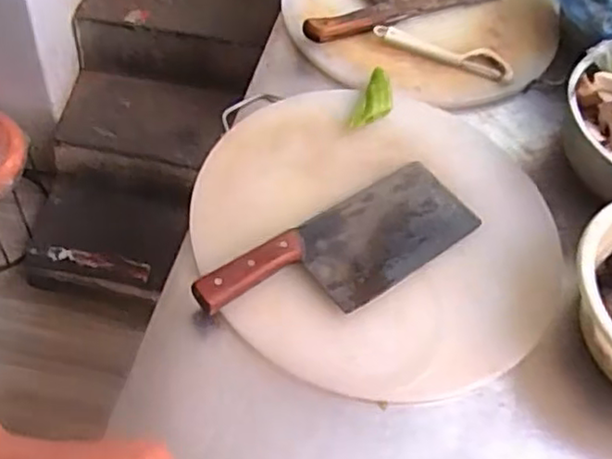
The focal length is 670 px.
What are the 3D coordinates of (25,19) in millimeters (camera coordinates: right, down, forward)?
(-587, -440, 1305)

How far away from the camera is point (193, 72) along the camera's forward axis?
1678 millimetres

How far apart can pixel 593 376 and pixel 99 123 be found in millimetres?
1217

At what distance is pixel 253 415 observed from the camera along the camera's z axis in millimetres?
595

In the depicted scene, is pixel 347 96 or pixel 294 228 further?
pixel 347 96

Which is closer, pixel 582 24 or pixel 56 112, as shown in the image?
pixel 582 24

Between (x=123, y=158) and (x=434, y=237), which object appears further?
(x=123, y=158)

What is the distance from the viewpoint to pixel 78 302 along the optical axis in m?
1.569

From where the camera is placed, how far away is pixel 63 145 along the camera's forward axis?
156.3 cm

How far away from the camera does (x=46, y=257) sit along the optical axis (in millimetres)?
1498

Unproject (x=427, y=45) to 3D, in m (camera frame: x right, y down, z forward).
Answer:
(0.151, -0.235, 0.869)

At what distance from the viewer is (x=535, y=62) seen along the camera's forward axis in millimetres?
887

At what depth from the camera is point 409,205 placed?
0.734 metres

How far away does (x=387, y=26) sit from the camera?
2.857 ft

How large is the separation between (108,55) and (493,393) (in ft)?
4.254

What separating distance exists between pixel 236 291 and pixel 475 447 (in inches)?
9.48

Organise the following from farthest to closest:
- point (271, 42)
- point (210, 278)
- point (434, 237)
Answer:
1. point (271, 42)
2. point (434, 237)
3. point (210, 278)

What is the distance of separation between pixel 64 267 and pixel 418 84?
991mm

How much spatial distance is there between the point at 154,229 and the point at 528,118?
98.9 cm

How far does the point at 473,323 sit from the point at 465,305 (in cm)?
1.7

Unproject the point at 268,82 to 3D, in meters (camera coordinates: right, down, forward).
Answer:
(-0.049, -0.185, 0.834)

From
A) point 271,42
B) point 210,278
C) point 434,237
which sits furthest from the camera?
point 271,42

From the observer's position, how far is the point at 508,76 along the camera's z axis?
85.0 centimetres
